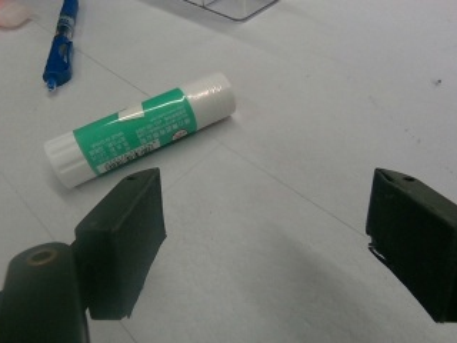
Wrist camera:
1. depth from camera for the blue pen near (59, 67)
Tell me briefly.
That's 210 mm.
2. Can you estimate how wide the glue stick near (113, 140) actually is? Tell me briefly.
Best guess: 23 mm.
3. Estimate the true distance between the glue stick near (113, 140) and the blue pen near (59, 67). Tell me briefly.
103 mm
4. What's the depth to the glue stick near (113, 140)? Tell me briefly.
149 mm.
